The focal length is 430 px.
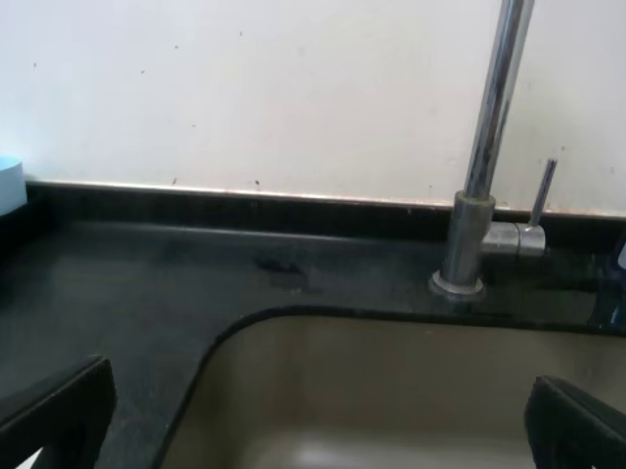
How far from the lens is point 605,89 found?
44.2cm

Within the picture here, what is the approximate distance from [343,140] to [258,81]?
11.1 centimetres

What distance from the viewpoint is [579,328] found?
15.11 inches

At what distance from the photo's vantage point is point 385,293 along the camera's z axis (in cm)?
41.5

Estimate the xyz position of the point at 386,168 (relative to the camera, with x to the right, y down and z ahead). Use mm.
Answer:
(85, -75, 489)

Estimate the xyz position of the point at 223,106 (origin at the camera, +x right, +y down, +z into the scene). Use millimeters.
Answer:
(-98, -141, 471)

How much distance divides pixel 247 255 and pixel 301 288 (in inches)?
3.41

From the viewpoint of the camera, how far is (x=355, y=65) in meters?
0.445

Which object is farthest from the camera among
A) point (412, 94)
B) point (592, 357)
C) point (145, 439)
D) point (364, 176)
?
point (364, 176)

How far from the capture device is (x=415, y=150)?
1.569ft

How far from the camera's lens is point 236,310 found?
0.387 metres

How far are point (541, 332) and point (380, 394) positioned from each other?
0.165m

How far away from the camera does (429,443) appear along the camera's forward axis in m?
0.451

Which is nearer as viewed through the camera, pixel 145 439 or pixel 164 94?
pixel 145 439

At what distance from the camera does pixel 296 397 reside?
43.3 centimetres

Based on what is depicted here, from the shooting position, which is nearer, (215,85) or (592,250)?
(215,85)

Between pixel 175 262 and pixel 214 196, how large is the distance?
0.093 metres
